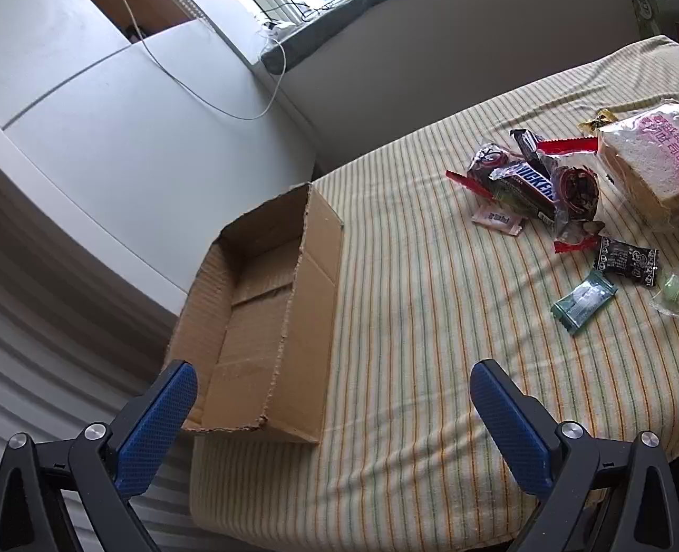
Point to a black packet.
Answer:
[628, 260]

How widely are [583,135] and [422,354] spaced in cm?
27.0

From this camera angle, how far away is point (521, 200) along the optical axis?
0.23 m

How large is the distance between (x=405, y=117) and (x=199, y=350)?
29.24 inches

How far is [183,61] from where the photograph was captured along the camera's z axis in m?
0.48

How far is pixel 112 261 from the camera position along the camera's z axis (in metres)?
0.29

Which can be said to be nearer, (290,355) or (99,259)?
(290,355)

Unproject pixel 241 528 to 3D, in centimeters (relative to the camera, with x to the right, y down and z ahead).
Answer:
(-8.2, 21.5, 20.4)

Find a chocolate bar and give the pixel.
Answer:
(525, 183)

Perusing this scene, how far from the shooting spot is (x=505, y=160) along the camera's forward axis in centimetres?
24.8

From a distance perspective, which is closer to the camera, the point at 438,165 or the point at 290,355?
the point at 290,355

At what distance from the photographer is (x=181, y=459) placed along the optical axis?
413mm

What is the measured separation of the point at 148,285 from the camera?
0.33 meters

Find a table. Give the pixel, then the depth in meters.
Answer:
(394,339), 0.241 meters

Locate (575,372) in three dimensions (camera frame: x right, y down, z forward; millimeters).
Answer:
(141, 58, 149)

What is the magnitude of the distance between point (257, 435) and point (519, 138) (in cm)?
33.8

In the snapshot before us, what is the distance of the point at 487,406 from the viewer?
9.2 cm

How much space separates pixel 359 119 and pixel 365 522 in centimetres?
84.9

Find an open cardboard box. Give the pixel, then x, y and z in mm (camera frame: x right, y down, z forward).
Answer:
(262, 313), at (-85, 42, 351)

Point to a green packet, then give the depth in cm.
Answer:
[583,301], 16.4 cm

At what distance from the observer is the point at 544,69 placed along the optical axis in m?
0.58

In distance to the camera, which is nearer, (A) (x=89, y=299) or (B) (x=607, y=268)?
(B) (x=607, y=268)
